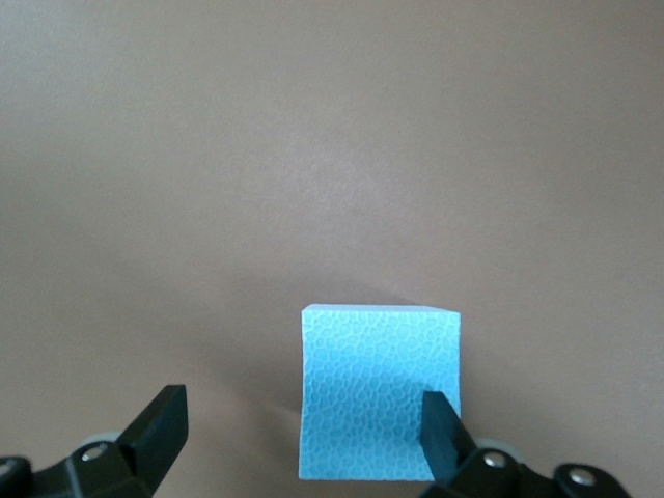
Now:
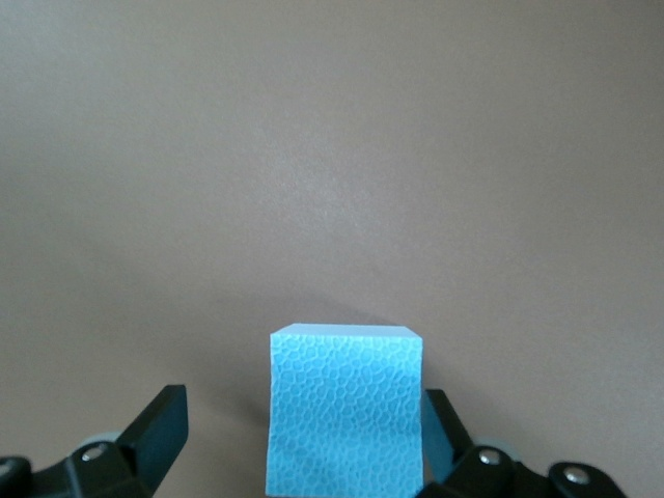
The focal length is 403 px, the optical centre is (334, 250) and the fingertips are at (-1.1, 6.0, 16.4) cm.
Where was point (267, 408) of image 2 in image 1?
[299, 388]
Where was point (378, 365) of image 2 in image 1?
[415, 341]
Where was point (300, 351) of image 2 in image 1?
[333, 328]
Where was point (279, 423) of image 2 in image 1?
[312, 404]
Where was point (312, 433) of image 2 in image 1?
[347, 413]
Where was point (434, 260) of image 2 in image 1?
[458, 230]
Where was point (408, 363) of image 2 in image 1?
[445, 339]
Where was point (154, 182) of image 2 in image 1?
[169, 164]
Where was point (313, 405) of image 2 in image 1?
[348, 384]
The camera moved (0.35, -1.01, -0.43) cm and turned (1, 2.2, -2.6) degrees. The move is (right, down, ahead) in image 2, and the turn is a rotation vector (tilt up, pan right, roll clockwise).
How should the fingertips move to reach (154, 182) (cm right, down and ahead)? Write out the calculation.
Same point in image 1: (169, 164)
Lens distortion: small
With the camera's turn undone = (169, 164) rotated by (-1, -2.2, 2.6) degrees = (155, 162)
Disparity in y = 162 − 182 = -20 px
Pixels from centre = 162 − 250 = -88 px
Depth = (focal length × move down − pixels from centre × move ahead) ÷ disparity = (403 × (-1.01) − (-88) × (-0.43)) ÷ (-20) = (-407.03 − 37.84) ÷ (-20) = -444.87 ÷ (-20) = 22.2 cm
Right of the camera = (x − centre x) × depth ÷ focal length = (154 − 334) × 22.2 ÷ 403 = -9.9 cm
Down from the camera = (y − centre y) × depth ÷ focal length = (182 − 250) × 22.2 ÷ 403 = -3.7 cm
Offset = (right, down, depth) − fingertips = (-9.9, -3.7, 22.2) − (-1.1, 6.0, 16.4) = (-8.8, -9.7, 5.8) cm
Is that point where the fingertips would close? no
